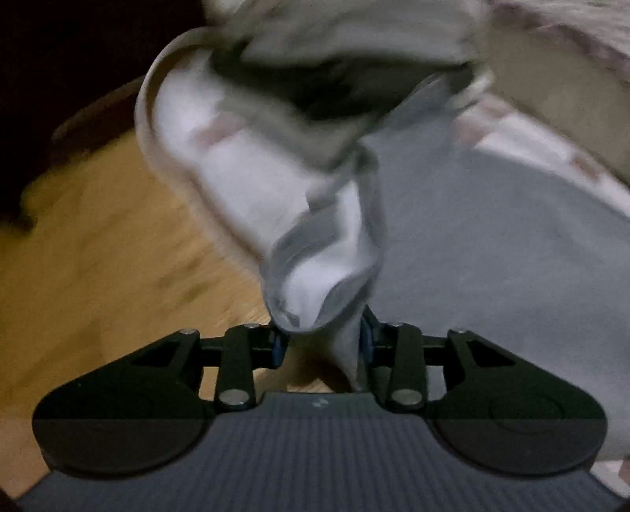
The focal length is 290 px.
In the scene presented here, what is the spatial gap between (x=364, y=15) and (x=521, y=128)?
390 millimetres

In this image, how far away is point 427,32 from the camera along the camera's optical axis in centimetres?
24.6

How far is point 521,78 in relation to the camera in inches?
15.30

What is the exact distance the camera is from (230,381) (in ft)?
0.220

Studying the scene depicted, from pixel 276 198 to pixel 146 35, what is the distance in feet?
1.327

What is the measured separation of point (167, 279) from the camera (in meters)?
0.241

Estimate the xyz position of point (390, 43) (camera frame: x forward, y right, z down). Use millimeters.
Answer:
(238, 70, -215)

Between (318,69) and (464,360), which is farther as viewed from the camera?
(318,69)

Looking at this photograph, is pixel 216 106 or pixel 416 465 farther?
pixel 216 106

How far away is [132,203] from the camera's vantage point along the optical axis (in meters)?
0.310

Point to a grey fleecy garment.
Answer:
(492,256)

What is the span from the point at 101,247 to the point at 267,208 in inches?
7.93

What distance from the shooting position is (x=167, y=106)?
15.50 inches

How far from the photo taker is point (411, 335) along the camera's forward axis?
0.310ft

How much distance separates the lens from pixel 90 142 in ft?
1.246

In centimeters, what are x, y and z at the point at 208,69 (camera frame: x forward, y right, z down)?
(35.8, -16.9, -27.8)

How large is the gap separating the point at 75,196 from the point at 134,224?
0.184 metres

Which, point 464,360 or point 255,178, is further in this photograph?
point 255,178
